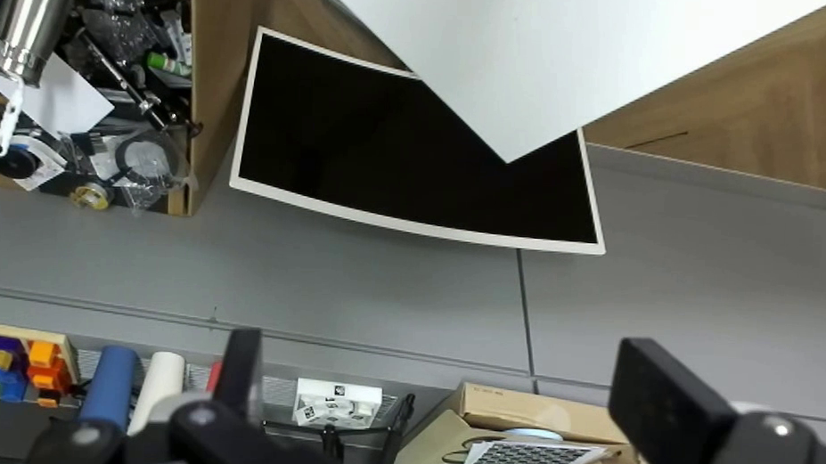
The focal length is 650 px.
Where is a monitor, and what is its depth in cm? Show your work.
Location: (403, 155)
Edges: (242, 105), (597, 209)
Span in pixels = sqrt((597 - 242)^2 + (209 - 105)^2) = 370 px
Physical span: about 73.0 cm
Distance = focal length * physical span / span in pixels = 650 * 73.0 / 370 = 128.2 cm
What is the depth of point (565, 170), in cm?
135.5
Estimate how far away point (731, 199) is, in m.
1.68
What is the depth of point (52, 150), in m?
1.16
